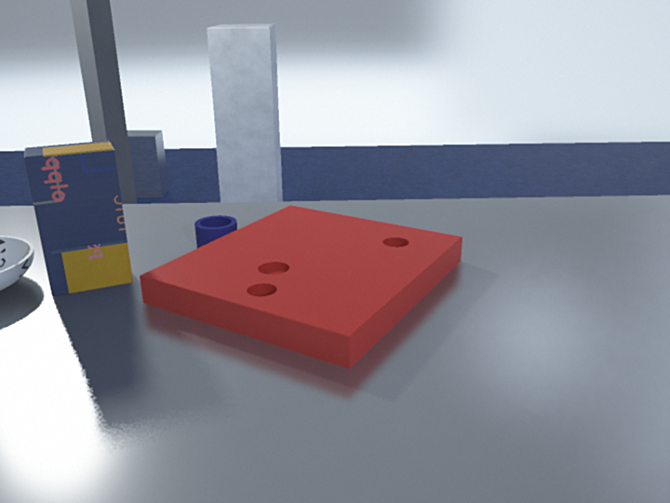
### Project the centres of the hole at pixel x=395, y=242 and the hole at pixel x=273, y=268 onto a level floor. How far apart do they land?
94 millimetres

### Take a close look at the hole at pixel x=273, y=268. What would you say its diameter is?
21 millimetres

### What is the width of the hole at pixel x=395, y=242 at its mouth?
19 millimetres

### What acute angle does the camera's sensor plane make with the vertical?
22 degrees

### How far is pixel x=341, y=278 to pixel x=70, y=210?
178 millimetres

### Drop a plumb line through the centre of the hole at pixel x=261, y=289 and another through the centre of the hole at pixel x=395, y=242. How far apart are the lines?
116 millimetres

